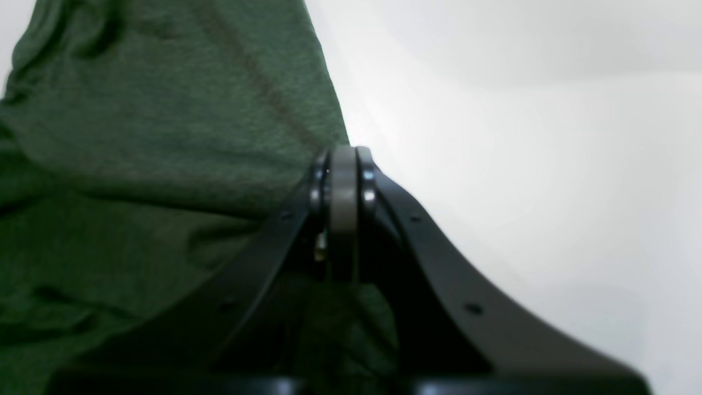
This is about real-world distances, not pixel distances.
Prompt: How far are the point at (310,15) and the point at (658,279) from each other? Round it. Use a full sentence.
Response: The real-world distance between the point at (310,15) and the point at (658,279) is approximately 9 inches.

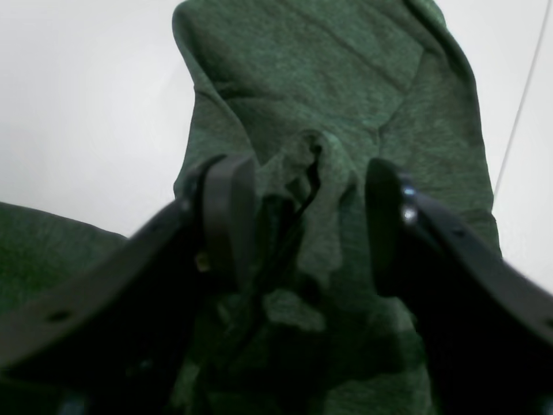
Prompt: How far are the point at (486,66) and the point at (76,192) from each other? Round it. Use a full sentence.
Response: The real-world distance between the point at (486,66) and the point at (76,192) is approximately 9 inches.

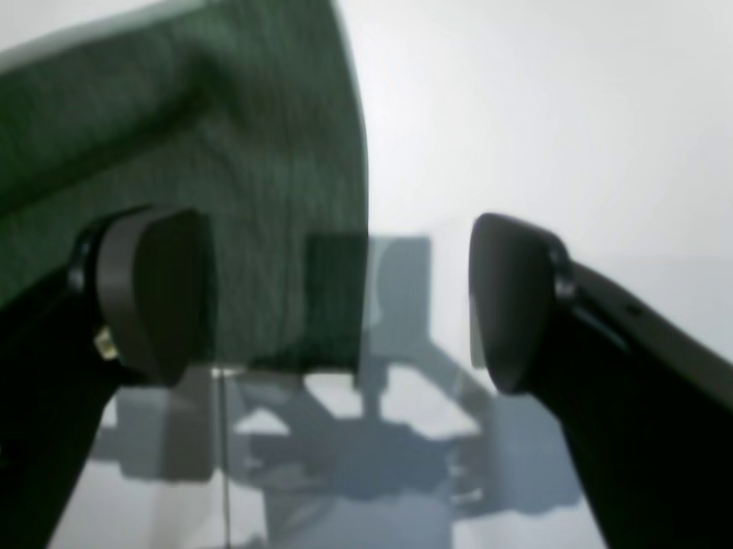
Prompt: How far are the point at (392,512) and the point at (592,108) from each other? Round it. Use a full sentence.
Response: The real-world distance between the point at (392,512) and the point at (592,108) is approximately 5 inches.

